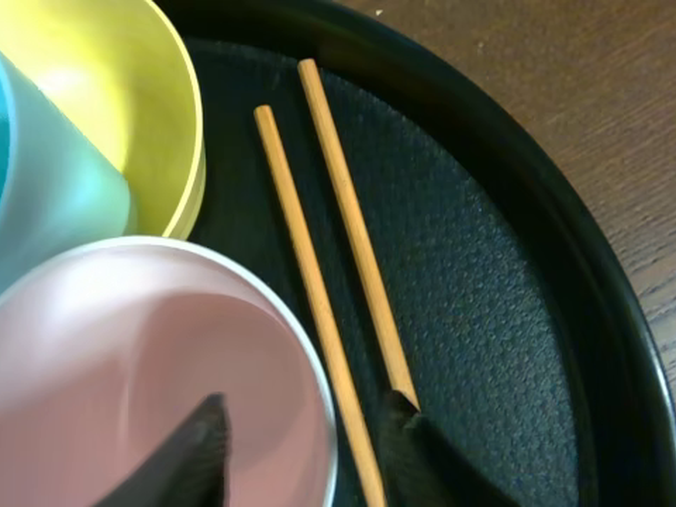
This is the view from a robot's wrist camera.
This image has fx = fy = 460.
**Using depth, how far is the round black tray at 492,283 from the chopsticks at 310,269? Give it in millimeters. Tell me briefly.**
66 mm

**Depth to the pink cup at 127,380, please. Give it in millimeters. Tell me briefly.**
It's roughly 126 mm from the lens.

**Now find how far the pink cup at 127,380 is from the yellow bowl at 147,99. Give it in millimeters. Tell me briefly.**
Somewhere around 103 mm.

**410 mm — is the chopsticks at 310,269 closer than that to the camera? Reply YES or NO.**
YES

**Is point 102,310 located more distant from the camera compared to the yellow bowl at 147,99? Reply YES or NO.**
NO

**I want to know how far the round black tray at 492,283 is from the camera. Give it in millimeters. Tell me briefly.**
Looks like 170 mm.

